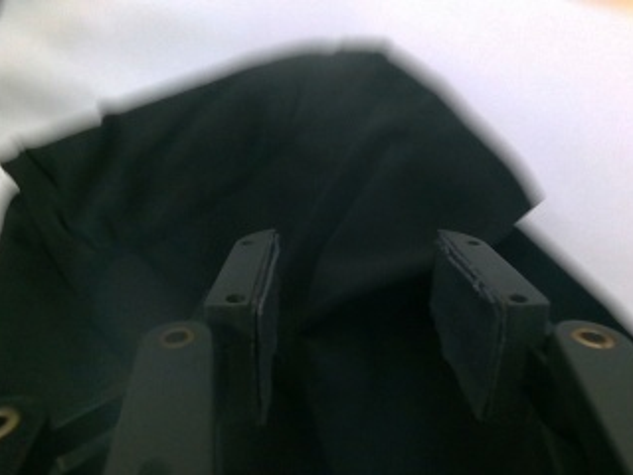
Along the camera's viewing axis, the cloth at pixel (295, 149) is 19.9 centimetres out.
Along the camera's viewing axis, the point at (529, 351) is 6.9 centimetres out.
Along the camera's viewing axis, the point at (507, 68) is 23.5 centimetres out.
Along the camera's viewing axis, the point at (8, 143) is 21.1 centimetres out.
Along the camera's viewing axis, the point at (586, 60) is 23.8 centimetres out.
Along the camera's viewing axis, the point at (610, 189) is 18.9 centimetres out.
